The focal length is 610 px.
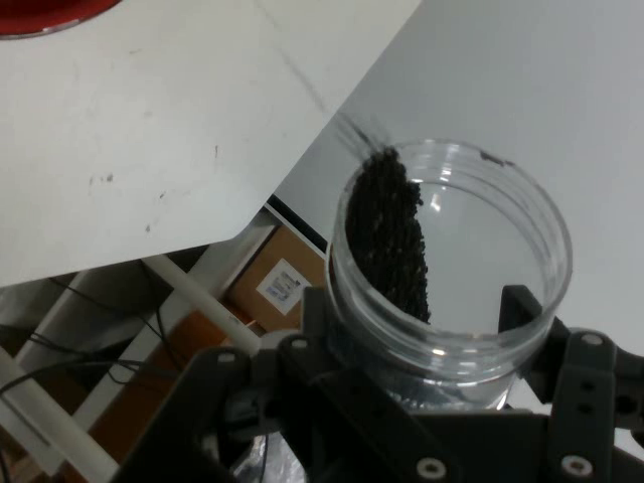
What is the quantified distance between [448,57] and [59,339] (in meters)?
1.078

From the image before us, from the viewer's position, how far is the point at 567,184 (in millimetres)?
1083

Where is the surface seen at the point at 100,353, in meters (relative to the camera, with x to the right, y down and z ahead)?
(-0.620, 0.316, 1.707)

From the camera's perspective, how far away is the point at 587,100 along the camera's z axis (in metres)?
1.033

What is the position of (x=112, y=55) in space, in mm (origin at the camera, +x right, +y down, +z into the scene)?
(-125, -110, 366)

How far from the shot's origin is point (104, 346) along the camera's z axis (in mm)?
1719

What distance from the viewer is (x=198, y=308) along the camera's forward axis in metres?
1.226

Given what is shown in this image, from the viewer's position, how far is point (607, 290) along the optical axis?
109.8cm

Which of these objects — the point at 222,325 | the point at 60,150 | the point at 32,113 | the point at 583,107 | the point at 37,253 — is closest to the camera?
the point at 32,113

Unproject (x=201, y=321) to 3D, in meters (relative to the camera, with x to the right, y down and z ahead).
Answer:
(-0.259, 0.174, 1.303)

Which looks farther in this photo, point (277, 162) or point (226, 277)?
point (226, 277)

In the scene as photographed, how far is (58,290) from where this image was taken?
156.5cm

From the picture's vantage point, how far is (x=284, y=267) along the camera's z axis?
4.587ft

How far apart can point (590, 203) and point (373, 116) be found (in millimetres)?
422

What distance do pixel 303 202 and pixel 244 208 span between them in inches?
18.21

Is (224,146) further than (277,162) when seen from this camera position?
No

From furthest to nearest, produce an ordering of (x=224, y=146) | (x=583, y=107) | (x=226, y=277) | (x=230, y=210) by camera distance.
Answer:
(x=226, y=277) > (x=583, y=107) > (x=230, y=210) > (x=224, y=146)

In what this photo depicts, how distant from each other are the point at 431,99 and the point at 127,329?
111.9 centimetres

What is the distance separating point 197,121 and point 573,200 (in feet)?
2.601

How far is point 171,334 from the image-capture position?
4.317 feet

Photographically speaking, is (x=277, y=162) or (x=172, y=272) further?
(x=172, y=272)

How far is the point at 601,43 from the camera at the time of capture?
1.003 meters

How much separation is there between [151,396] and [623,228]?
999mm
